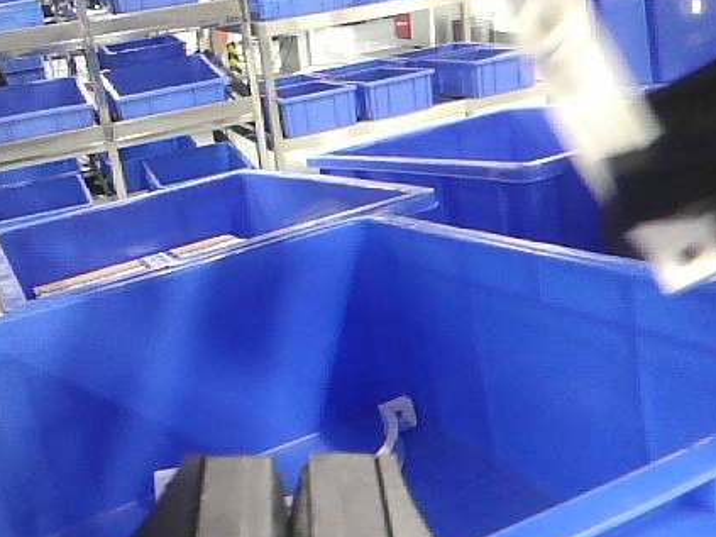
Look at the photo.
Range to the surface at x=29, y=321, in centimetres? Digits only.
53.1

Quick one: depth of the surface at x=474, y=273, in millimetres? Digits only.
518

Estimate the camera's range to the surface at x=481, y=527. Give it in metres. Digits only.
0.492

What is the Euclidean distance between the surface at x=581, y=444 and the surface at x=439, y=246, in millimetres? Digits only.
152

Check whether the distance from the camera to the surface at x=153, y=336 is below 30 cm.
Nope

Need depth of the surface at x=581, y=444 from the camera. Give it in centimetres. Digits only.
46.7

